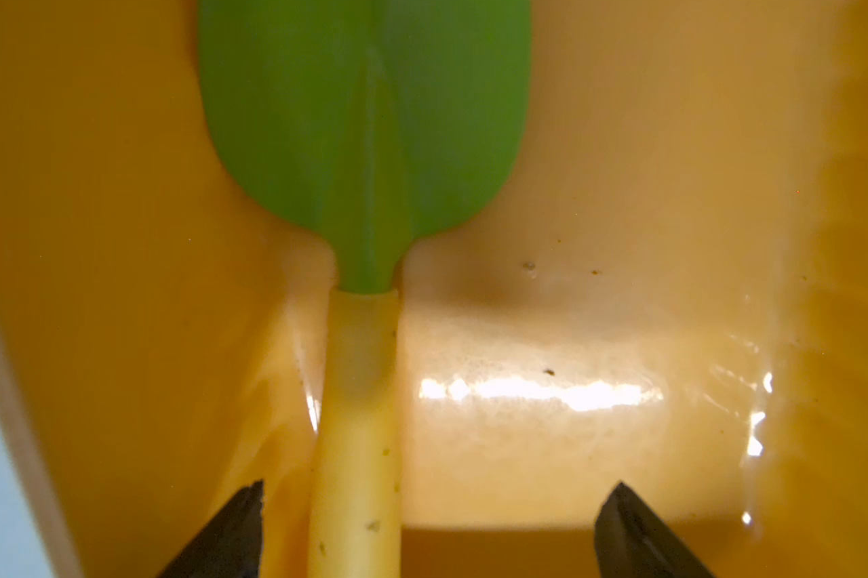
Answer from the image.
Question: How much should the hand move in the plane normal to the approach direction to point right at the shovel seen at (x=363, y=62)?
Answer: left 1.4 cm / up 7.7 cm

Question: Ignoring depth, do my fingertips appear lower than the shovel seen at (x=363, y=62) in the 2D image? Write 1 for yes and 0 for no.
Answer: 1

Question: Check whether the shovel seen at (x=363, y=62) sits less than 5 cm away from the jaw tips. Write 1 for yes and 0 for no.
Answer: 0

